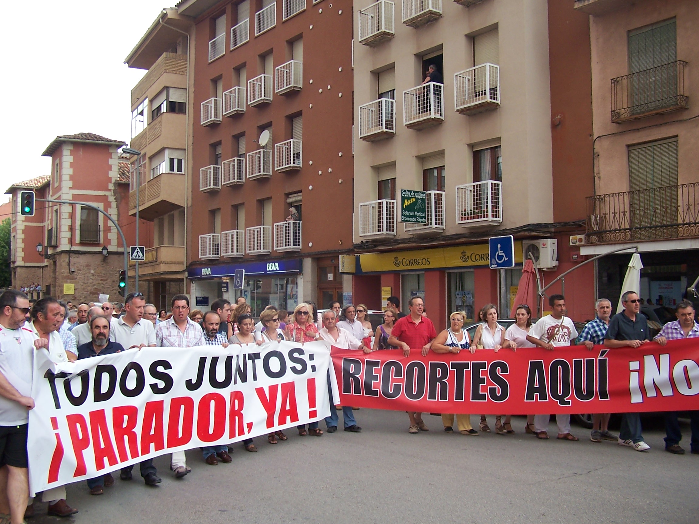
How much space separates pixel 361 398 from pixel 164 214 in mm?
30732

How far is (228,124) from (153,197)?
676 centimetres

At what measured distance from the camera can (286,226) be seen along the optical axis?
89.3 ft

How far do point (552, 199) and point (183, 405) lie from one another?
13.9 meters

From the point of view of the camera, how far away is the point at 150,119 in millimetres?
36969

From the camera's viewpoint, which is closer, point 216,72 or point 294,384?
point 294,384

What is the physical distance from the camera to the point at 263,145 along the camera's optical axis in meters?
28.5

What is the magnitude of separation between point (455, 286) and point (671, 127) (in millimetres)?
7835

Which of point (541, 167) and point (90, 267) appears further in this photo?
point (90, 267)

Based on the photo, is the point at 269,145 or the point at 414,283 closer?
the point at 414,283

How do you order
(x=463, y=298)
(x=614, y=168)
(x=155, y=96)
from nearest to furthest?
(x=614, y=168)
(x=463, y=298)
(x=155, y=96)

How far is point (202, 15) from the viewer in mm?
33625

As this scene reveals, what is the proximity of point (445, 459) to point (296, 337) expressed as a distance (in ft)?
9.16

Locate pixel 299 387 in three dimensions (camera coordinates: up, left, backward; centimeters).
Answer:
(-163, 65, -863)

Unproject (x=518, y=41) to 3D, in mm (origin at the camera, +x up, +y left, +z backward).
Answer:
(6163, -4729, -18672)

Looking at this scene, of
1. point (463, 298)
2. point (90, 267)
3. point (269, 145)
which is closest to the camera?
point (463, 298)

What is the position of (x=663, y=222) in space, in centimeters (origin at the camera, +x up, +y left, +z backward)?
(93, -740, -1575)

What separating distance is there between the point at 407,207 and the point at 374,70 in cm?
632

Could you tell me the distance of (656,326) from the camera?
1002cm

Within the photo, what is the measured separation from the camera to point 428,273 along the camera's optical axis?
70.1 feet

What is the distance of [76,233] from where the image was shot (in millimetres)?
42875

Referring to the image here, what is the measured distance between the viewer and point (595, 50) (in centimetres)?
1720

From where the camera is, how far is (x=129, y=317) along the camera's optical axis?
7.50 meters
